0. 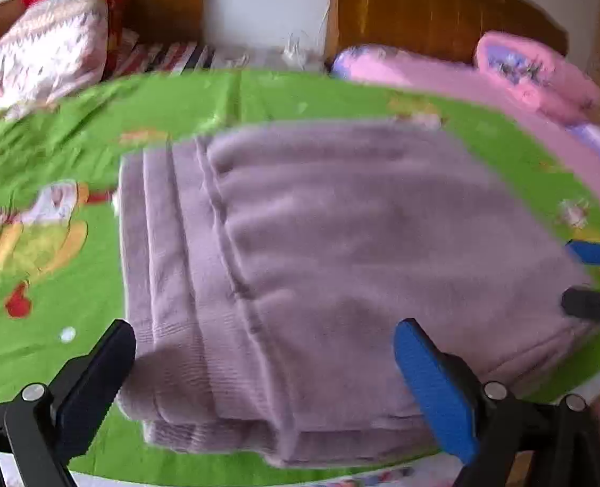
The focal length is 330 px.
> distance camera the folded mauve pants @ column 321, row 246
6 inches
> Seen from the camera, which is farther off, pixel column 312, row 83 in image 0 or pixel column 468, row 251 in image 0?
pixel column 312, row 83 in image 0
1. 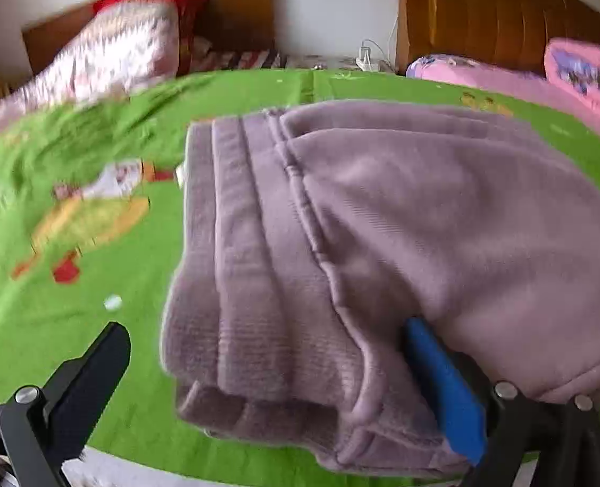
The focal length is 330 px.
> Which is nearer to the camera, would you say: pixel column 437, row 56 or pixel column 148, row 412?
pixel column 148, row 412
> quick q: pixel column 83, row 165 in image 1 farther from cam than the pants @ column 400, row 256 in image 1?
yes
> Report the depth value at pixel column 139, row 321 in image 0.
5 inches
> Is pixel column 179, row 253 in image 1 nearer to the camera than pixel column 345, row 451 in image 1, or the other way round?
pixel column 345, row 451 in image 1
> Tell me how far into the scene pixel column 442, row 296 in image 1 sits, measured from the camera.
4 inches
